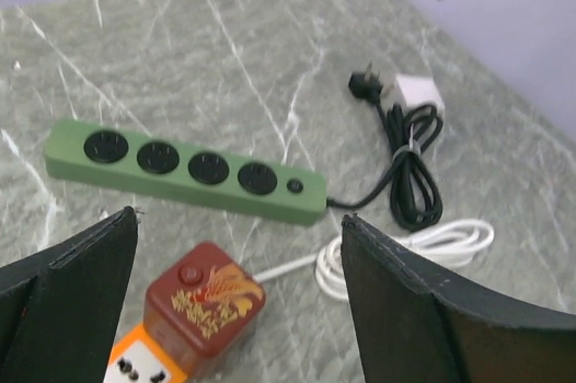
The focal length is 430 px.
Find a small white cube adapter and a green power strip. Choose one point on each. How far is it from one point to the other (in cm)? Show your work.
Small white cube adapter: pixel (411, 92), depth ≈ 52.0 cm
Green power strip: pixel (92, 153), depth ≈ 35.9 cm
Difference in the image plane ≈ 33.7 cm
Depth difference = 52.0 − 35.9 = 16.1 cm
Distance = √(difference in the image plane² + depth difference²) = √(33.7² + 16.1²) = 37.3 cm
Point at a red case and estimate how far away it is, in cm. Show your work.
Pixel: (204, 301)
Edge pixels: (162, 347), (238, 266)
Span in the image = √((238 − 162)² + (347 − 266)²) = 111 px
Real span ≈ 7.0 cm
Distance = focal length × real span ÷ span in the image = 430 × 7.0 ÷ 111 = 27.1 cm
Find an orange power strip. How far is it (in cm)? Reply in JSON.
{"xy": [142, 378], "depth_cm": 27.2}
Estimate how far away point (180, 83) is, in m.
0.473
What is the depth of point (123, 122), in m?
0.424
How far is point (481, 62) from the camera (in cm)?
66.1
